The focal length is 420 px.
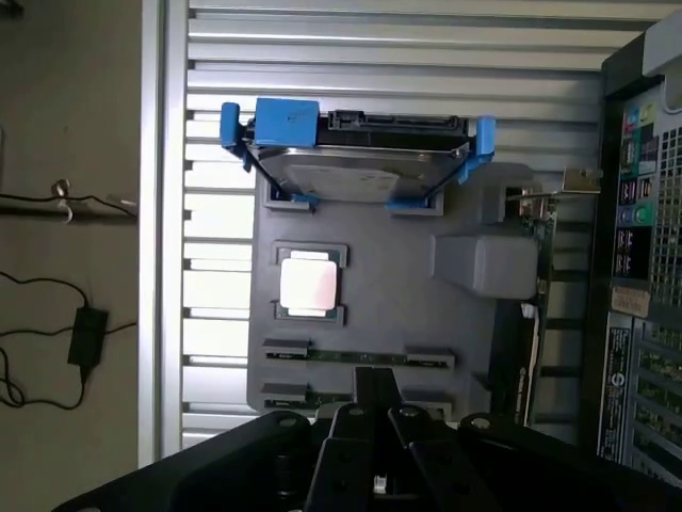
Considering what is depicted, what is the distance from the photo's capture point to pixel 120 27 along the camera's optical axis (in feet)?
3.911

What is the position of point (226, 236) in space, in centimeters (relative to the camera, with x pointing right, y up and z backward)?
(-9.3, 2.0, -34.3)

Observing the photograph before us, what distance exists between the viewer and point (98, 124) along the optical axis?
1.201 meters

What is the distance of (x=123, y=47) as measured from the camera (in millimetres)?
1192

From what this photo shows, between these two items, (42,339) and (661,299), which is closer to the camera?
(661,299)

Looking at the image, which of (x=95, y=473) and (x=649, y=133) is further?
(x=95, y=473)

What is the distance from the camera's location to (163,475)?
7.9cm

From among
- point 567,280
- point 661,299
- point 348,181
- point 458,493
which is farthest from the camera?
point 567,280

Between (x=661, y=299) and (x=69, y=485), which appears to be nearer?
(x=661, y=299)

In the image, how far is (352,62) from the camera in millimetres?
338

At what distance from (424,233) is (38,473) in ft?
4.963

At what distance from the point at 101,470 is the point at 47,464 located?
0.559 ft

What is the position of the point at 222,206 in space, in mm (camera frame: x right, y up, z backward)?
(-96, 44, -342)

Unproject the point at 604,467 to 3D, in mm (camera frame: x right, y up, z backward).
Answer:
(53, -41, -83)

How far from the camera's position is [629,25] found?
1.083 ft

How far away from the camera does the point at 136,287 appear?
1216 millimetres

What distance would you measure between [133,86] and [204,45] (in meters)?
1.033

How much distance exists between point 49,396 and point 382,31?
55.75 inches

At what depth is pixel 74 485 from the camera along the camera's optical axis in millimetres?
1261

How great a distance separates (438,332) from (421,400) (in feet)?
0.184

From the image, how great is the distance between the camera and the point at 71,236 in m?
1.215

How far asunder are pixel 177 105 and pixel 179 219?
9.3cm

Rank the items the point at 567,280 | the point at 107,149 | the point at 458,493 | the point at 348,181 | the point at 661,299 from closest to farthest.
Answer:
the point at 458,493 < the point at 348,181 < the point at 661,299 < the point at 567,280 < the point at 107,149
